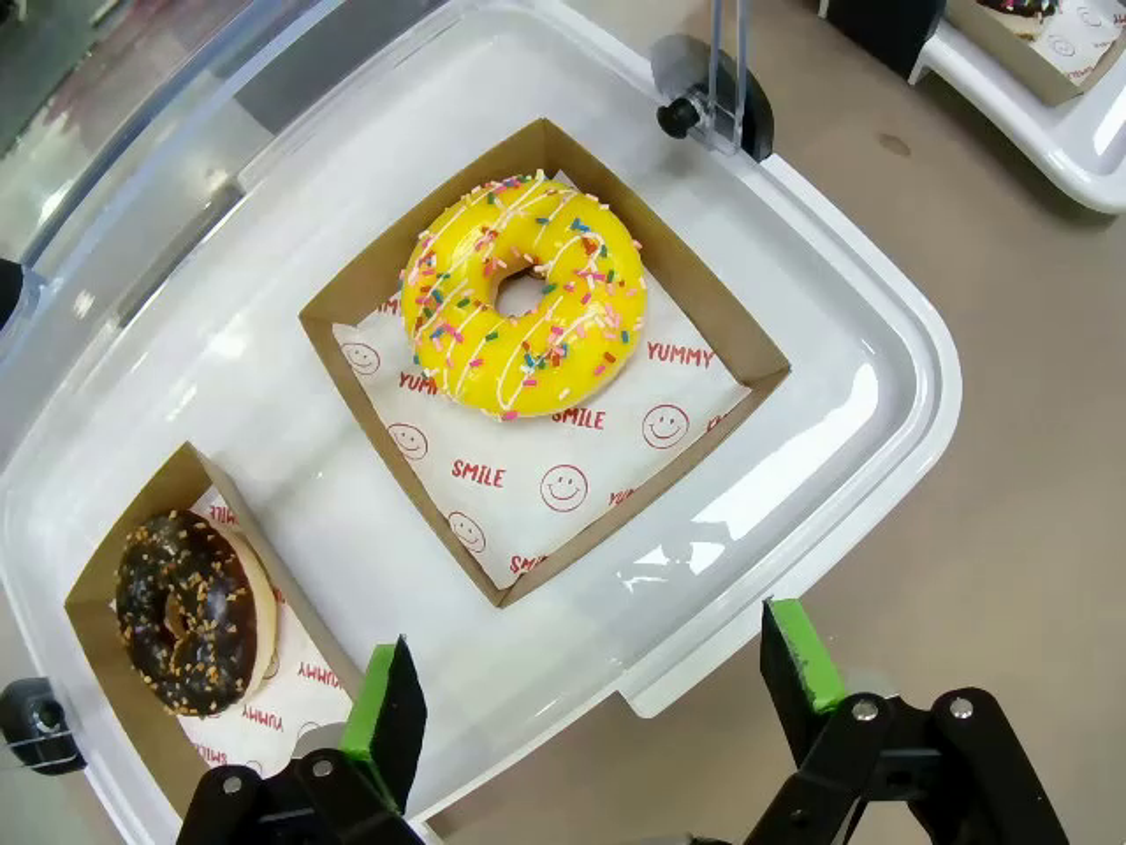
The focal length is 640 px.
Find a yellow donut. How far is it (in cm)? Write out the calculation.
Pixel: (530, 365)
Endpoints: (433, 377), (617, 218)
Span in pixels = sqrt((617 - 433)**2 + (377 - 218)**2) = 243 px
Actual span ~ 8.8 cm
Depth = focal length * actual span / span in pixels = 640 * 8.8 / 243 = 23.2 cm
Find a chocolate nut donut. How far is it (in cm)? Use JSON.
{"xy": [197, 611], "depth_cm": 22.1}
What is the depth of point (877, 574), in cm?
22.4
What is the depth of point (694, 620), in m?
0.209
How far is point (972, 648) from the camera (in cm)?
21.3
